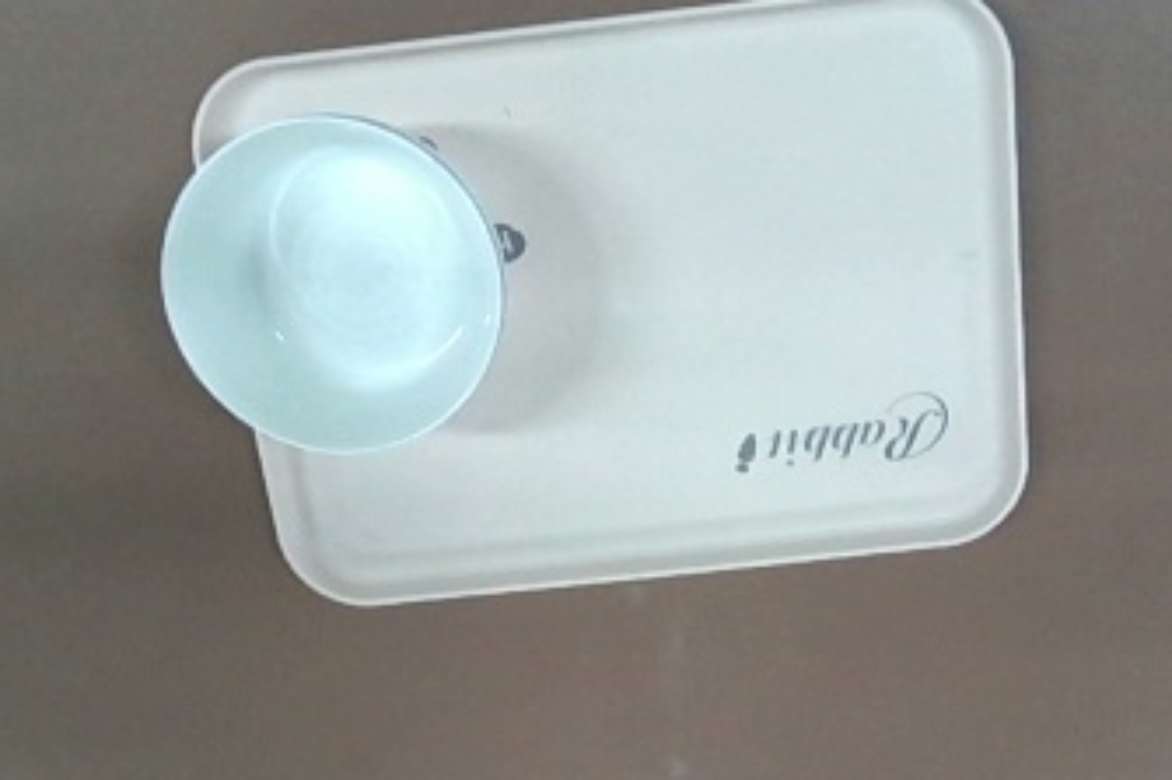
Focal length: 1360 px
1. Measured side to side, is the light blue cup at pixel [330, 253] larger than 200 millimeters? True or false?
False
